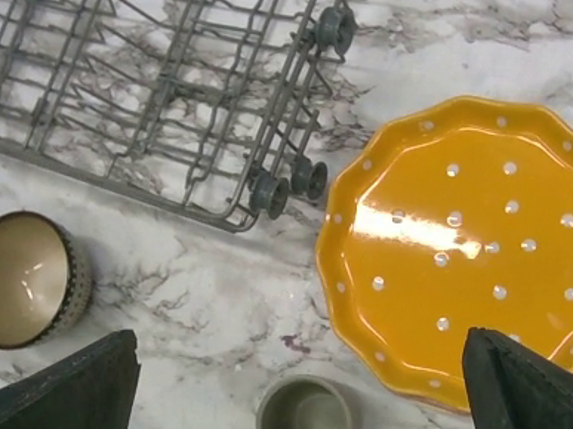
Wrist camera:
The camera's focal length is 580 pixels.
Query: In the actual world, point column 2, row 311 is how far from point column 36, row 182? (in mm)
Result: 132mm
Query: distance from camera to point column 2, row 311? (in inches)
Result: 19.7in
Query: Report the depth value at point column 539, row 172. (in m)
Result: 0.358m
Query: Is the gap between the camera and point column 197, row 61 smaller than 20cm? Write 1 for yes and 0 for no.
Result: 0
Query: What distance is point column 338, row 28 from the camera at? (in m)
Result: 0.396m
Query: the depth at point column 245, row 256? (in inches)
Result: 18.6in
